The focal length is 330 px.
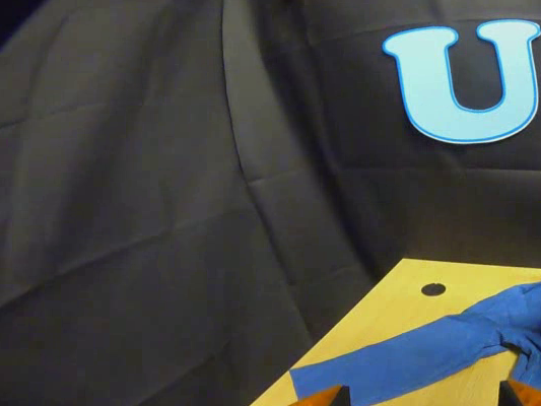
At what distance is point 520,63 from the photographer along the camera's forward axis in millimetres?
430

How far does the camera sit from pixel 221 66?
912 mm

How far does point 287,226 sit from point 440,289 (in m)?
0.49

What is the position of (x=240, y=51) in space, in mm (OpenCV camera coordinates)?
(-142, -497, 873)

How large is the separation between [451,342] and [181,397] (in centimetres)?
71.6

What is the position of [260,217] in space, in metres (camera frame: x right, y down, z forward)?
(-0.031, 0.048, 0.976)

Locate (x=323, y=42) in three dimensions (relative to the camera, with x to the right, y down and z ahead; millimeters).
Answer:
(81, -456, 725)

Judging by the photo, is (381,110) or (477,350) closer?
(477,350)

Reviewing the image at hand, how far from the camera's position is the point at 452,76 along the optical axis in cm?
53.8

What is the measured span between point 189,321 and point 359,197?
22.55 inches

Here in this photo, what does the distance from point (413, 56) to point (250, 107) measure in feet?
1.54

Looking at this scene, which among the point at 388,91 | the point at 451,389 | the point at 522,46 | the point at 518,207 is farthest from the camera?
the point at 388,91

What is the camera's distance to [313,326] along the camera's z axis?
1.01 m

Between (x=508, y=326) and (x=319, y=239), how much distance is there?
59.4 cm

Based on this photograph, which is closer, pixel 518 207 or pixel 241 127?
pixel 518 207

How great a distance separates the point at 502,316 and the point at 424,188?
370 millimetres

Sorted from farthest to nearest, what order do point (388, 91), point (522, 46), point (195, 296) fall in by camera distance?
1. point (195, 296)
2. point (388, 91)
3. point (522, 46)

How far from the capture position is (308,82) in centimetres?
79.2

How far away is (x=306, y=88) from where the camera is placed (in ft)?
2.63

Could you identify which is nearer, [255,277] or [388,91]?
[388,91]

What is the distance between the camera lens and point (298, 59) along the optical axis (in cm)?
79.0

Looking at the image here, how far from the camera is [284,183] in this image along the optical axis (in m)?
0.91

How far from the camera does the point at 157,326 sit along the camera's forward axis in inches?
28.86
